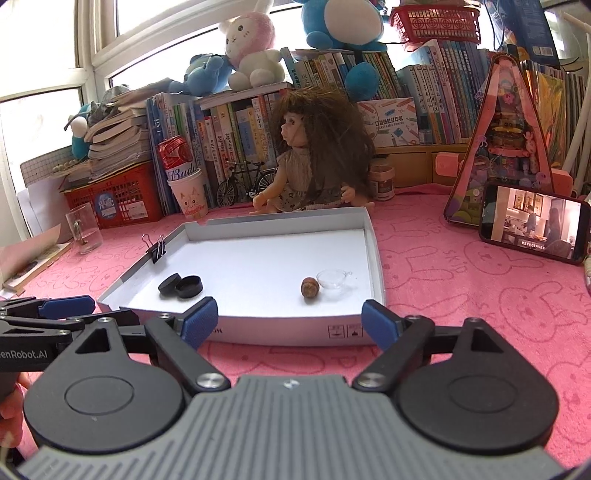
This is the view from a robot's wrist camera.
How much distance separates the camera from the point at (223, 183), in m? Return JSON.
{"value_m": 0.607}
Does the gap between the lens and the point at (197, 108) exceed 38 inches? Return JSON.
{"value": false}
